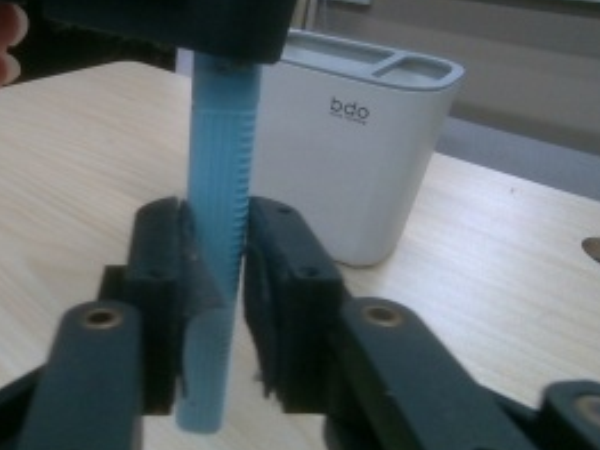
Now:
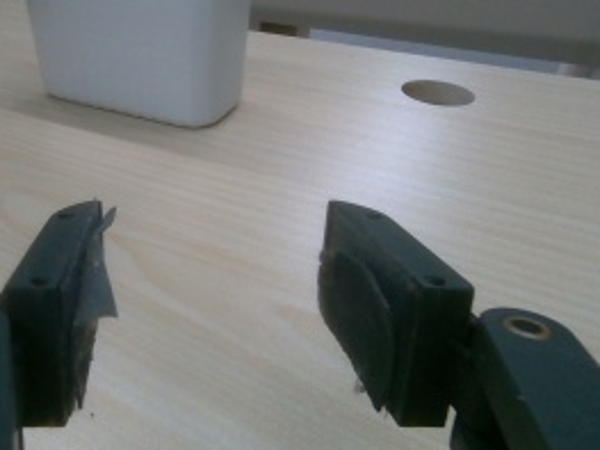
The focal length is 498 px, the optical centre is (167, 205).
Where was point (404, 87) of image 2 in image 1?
[586, 245]
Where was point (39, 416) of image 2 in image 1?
on the gripper
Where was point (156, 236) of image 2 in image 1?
hidden
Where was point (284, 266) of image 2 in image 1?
out of view
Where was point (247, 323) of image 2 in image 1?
out of view
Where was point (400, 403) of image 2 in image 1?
on the gripper
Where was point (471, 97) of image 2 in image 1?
out of view
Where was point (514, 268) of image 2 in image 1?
out of view
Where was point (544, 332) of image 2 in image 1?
on the gripper
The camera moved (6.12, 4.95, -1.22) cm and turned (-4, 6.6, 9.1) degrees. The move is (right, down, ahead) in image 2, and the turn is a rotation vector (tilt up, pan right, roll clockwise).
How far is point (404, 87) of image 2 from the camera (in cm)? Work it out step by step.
In image 1: (586, 245)
Lens distortion: small
Without the rotation = (586, 245) rotated by (4, -6.6, -9.1) degrees = (495, 151)
Shift in x = 495 − 404 = 91 px
Pixels from centre = 495 − 167 = 328 px
Depth = (focal length × move right − pixels from centre × move ahead) ÷ shift = (498 × 6.12 − 328 × (-1.22)) ÷ 91 = (3047.76 − (-400.16)) ÷ 91 = 3447.92 ÷ 91 = 37.9 cm
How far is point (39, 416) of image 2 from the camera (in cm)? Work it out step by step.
In image 1: it moves with the camera, so can't triangulate
Depth ≈ 7.4 cm
